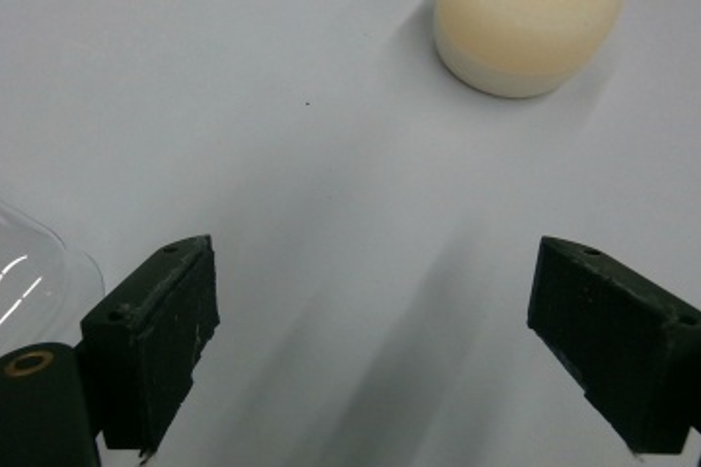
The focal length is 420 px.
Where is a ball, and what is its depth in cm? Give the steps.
Position in the image: (524, 39)
Edges: (437, 49), (596, 49)
Span in pixels = 596 - 437 = 159 px
Real span ≈ 5.7 cm
Distance from the camera = focal length * real span / span in pixels = 420 * 5.7 / 159 = 15.1 cm
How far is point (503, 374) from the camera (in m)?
0.14
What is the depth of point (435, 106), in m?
0.17
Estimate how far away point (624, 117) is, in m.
0.17
